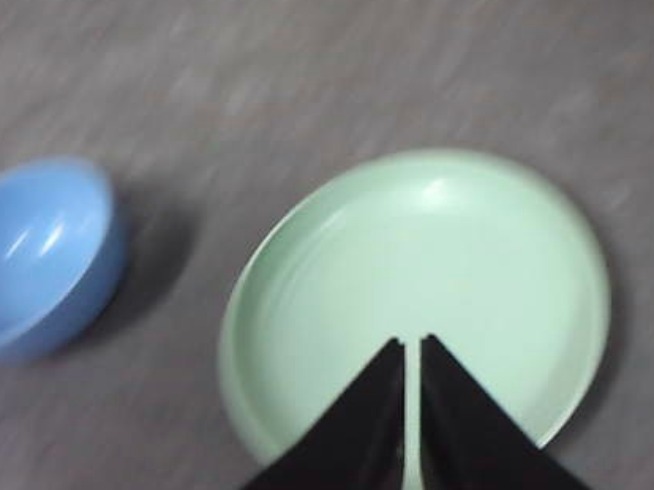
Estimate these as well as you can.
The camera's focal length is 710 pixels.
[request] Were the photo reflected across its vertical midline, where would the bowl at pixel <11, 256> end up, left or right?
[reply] Right
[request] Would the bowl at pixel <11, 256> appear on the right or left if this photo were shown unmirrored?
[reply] Left
